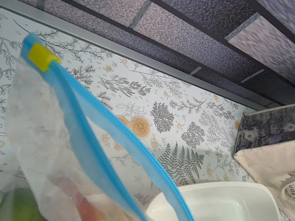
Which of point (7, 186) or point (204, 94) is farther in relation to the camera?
point (204, 94)

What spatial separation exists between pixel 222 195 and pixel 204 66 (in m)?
0.296

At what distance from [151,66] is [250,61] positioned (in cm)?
25.3

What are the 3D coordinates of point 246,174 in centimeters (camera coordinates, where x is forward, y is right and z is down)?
(54.0, 26.7, 15.9)

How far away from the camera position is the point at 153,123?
0.428 meters

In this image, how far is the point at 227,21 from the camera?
41.7 centimetres

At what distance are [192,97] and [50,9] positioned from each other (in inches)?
13.05

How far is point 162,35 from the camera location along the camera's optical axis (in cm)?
45.1

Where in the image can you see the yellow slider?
(39, 56)

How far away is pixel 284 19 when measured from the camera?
1.342 ft

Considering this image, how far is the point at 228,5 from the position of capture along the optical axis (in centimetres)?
38.4

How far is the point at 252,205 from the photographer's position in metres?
0.460

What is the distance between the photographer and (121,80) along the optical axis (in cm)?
42.0

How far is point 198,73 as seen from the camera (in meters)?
0.569

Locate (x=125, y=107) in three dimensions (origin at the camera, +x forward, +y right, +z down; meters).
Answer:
(0.404, -0.040, -0.003)

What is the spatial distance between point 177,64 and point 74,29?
0.244 metres

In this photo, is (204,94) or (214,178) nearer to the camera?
(214,178)

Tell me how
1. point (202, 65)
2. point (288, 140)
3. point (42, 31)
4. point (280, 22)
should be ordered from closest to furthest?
point (42, 31)
point (280, 22)
point (288, 140)
point (202, 65)
